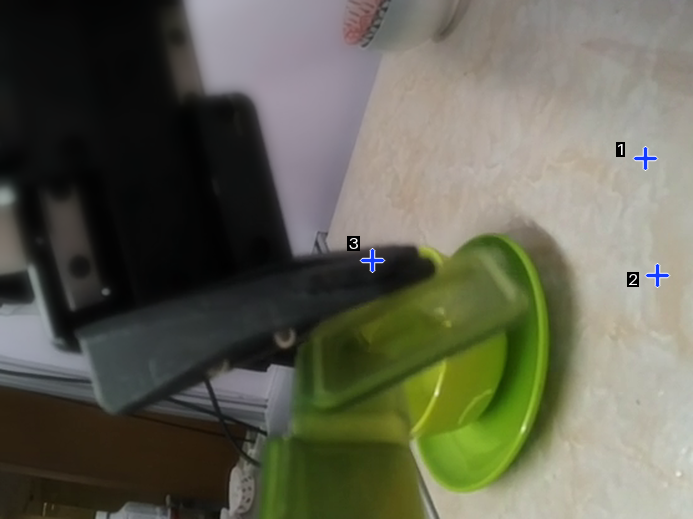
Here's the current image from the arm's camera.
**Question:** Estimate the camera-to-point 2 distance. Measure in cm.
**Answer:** 26 centimetres or so.

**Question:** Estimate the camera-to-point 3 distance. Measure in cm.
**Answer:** Depth: 11 centimetres.

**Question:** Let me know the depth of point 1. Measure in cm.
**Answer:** I'd say 28 centimetres.

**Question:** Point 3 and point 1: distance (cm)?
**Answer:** Around 22 centimetres.

